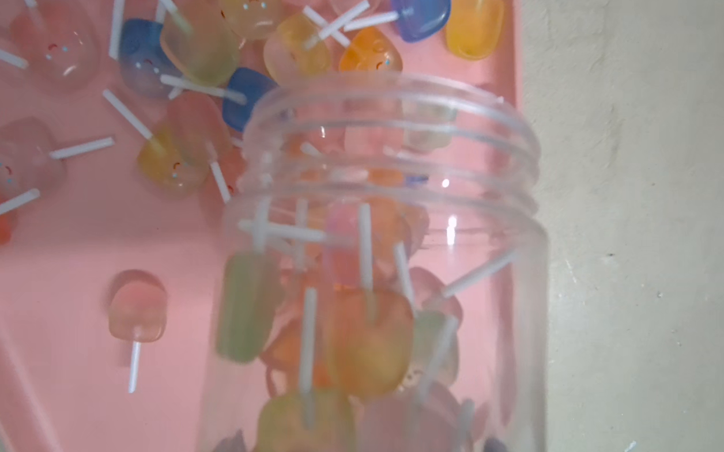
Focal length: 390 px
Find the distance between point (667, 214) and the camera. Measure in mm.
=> 197 millimetres
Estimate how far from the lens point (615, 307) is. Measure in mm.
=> 204 millimetres
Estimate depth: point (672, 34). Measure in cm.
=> 17.4 centimetres
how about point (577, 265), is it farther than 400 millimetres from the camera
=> No
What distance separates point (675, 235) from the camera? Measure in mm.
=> 200 millimetres
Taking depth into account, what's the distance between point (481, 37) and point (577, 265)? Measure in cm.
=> 11.5 centimetres
